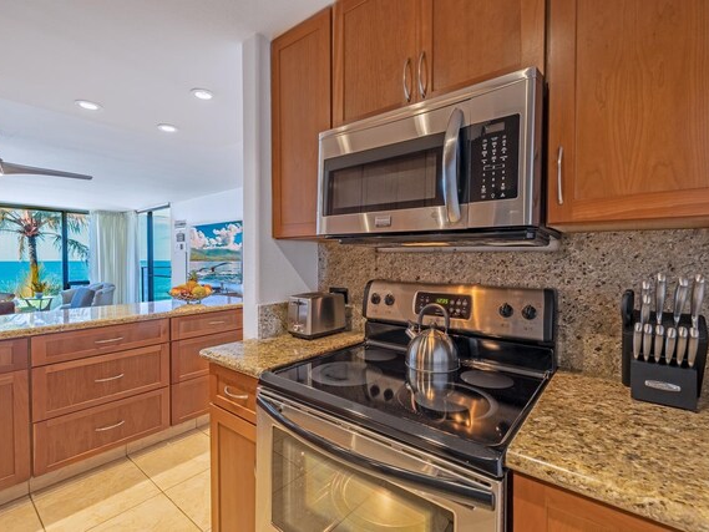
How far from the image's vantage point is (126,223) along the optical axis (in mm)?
7618

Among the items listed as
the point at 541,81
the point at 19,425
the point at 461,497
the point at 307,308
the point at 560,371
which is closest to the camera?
the point at 461,497

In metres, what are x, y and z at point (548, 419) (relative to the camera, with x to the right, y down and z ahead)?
(0.45, 0.35, 0.83)

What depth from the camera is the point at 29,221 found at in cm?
666

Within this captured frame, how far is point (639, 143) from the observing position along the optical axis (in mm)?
836

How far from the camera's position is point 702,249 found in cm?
99

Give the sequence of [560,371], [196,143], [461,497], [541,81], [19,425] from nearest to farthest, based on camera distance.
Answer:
1. [461,497]
2. [541,81]
3. [560,371]
4. [19,425]
5. [196,143]

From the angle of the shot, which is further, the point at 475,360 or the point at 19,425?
the point at 19,425

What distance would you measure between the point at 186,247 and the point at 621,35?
256 inches

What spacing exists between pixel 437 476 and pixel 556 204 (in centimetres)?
73

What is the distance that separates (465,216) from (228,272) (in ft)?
17.0

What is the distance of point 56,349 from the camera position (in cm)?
205

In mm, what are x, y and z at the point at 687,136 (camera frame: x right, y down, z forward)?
(733, -285, 780)

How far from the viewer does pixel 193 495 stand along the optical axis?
200 cm

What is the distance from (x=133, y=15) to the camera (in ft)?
4.76

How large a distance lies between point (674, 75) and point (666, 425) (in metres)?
0.78

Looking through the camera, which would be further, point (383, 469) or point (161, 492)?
point (161, 492)

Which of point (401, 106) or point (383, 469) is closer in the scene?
point (383, 469)

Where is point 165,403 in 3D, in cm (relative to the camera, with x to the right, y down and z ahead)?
(-131, 95, 255)

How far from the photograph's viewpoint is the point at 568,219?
3.06 ft

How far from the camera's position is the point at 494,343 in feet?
4.07

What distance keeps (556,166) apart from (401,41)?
690 millimetres

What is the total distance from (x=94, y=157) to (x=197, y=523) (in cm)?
349
